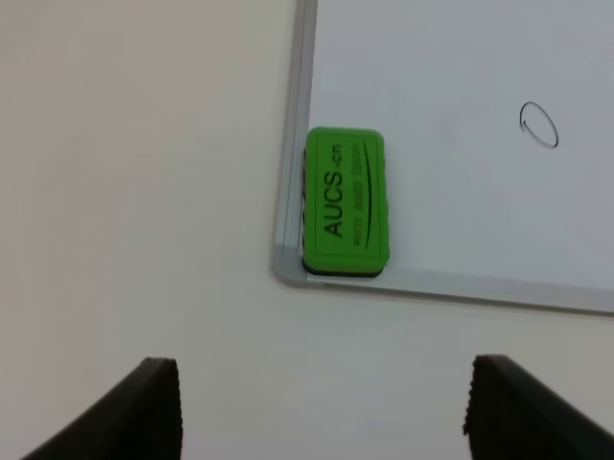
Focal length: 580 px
What distance separates the eraser at (x=344, y=205) from the camera?

About 40.3 centimetres

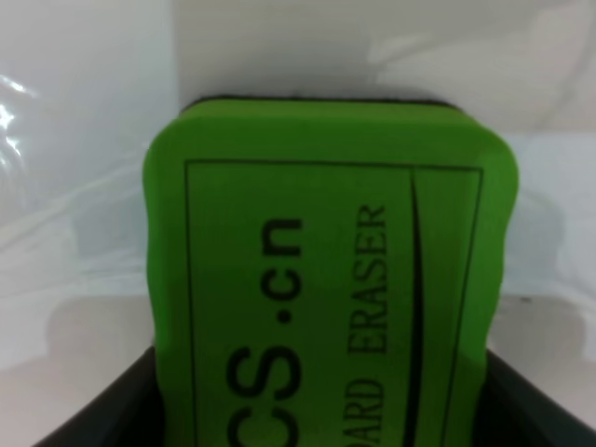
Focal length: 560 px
What distance separates the eraser at (x=325, y=279) from the camera?

About 8.6 centimetres

